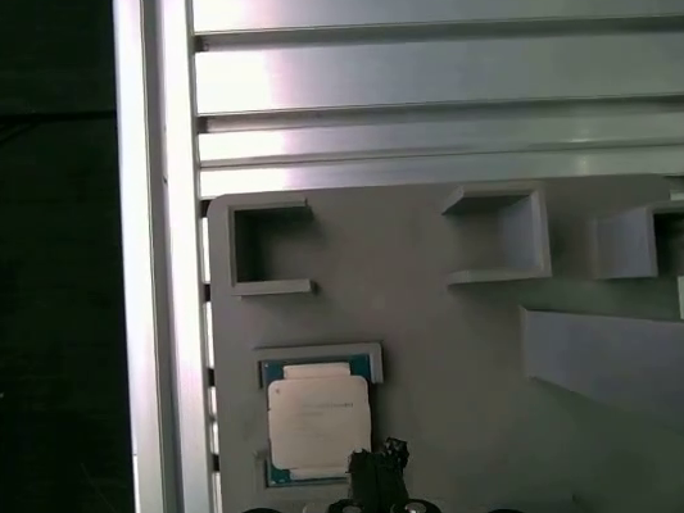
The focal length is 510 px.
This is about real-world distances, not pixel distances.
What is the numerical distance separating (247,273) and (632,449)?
0.195 meters

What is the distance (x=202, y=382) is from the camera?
235mm

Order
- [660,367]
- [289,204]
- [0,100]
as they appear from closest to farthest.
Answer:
[660,367]
[289,204]
[0,100]

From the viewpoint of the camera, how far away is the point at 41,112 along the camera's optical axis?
1.096 metres

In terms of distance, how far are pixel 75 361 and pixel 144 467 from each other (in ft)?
3.101

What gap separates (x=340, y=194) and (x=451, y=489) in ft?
0.475

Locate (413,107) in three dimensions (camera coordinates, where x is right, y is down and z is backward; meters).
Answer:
(0.034, -0.072, -0.246)

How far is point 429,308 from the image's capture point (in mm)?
234

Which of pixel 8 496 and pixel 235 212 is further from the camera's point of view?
pixel 8 496

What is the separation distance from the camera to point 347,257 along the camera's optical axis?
23.5 cm

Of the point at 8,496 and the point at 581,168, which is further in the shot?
the point at 8,496

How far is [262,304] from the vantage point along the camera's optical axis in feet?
0.764

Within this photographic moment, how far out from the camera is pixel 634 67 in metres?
0.249

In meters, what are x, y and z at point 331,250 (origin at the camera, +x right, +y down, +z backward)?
(-0.005, -0.003, -0.235)

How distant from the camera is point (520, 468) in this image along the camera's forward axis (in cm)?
23.0

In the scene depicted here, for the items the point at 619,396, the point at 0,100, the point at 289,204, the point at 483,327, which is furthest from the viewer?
the point at 0,100

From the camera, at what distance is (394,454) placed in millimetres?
162

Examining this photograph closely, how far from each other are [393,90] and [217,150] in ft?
0.292

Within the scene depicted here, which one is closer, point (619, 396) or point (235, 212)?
point (619, 396)

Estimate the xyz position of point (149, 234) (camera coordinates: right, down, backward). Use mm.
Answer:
(-91, -10, -240)

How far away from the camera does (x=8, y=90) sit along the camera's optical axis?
3.610 ft

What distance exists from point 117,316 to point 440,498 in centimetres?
97.5

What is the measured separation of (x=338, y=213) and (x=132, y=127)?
0.347 feet
